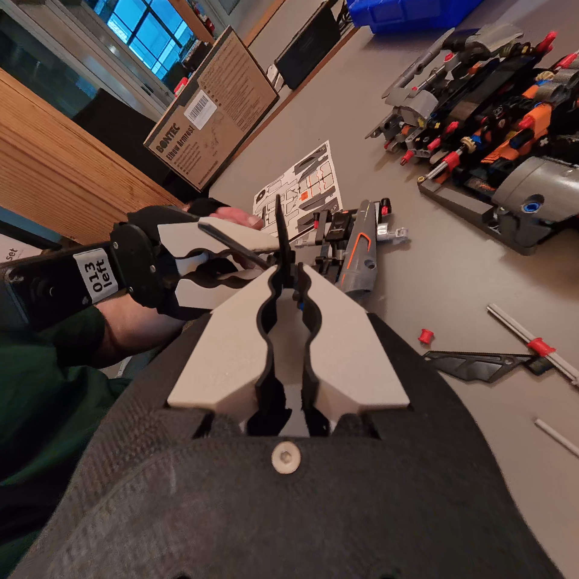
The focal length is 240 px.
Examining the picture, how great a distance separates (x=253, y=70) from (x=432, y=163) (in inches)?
19.94

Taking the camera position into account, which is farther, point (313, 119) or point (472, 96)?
point (313, 119)

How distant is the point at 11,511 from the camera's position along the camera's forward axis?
7.00 inches

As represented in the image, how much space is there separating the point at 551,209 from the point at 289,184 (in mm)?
305

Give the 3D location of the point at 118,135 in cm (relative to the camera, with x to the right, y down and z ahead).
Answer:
(-68.1, -61.4, 97.1)

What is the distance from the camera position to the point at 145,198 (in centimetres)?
59.6

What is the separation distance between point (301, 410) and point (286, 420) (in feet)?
0.055

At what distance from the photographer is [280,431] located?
0.198m

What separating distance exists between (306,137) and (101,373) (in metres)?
0.443

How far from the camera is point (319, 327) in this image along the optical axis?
8.8 centimetres

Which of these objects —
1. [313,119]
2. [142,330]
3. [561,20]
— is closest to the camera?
[561,20]

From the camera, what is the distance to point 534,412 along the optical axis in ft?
0.386

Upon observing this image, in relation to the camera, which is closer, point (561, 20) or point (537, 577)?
point (537, 577)

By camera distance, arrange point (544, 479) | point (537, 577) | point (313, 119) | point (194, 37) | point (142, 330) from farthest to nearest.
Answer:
point (194, 37) → point (313, 119) → point (142, 330) → point (544, 479) → point (537, 577)

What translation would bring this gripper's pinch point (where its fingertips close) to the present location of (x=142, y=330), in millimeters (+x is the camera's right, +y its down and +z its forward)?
(-224, 77, 216)

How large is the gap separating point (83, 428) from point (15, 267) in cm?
17.0

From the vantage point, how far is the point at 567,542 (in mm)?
97

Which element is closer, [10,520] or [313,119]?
[10,520]

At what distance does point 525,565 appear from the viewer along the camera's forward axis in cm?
4.0

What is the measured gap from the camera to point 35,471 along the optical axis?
0.196 metres

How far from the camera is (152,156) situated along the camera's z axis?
40.28 inches

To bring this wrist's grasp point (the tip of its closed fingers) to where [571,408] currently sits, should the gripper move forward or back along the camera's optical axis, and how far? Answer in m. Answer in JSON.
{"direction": "back", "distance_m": 0.041}

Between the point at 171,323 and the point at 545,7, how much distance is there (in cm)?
52.9

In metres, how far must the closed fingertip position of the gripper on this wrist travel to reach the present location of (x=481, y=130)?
0.153

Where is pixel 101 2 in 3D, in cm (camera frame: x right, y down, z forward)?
(-316.4, -482.9, 408.8)

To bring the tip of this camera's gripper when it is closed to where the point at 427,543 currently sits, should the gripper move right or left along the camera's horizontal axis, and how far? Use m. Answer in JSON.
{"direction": "right", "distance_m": 0.022}

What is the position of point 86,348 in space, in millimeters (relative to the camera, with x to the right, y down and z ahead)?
(-288, 83, 344)
